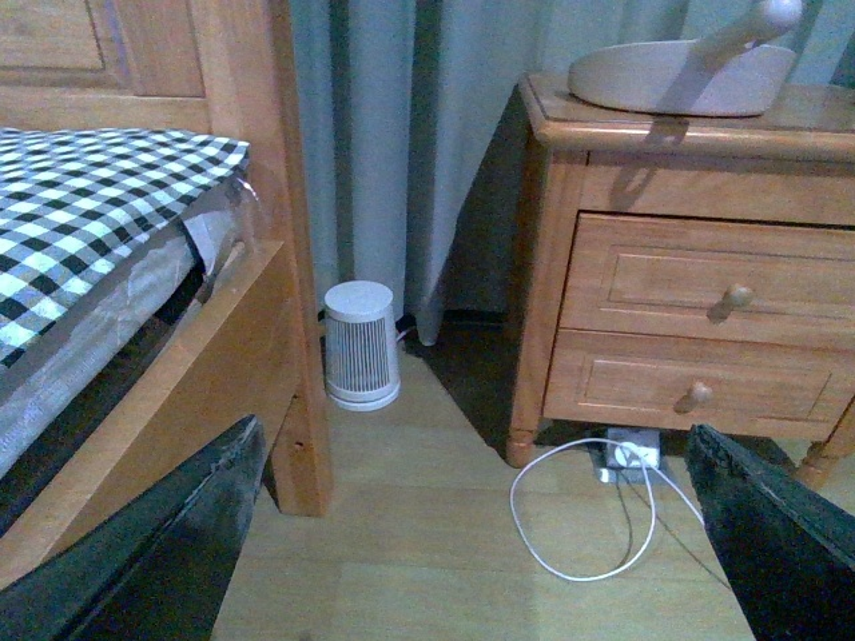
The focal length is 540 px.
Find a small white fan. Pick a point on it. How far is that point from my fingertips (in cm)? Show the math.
Where the fingertips would meet: pixel (473, 440), depth ≈ 10.2 cm
Small white fan: pixel (361, 346), depth ≈ 84.8 cm
Forward = object depth − fingertip depth = 84.8 − 10.2 = 74.6 cm
Right of the fingertips ≈ -11.3 cm
Down from the fingertips ≈ 0.8 cm
Total distance = √(forward² + right² + down²) = √(74.6² + (-11.3)² + 0.8²) = 75.5 cm
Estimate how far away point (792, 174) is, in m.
0.518
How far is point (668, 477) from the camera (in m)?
0.792
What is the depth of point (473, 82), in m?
0.830
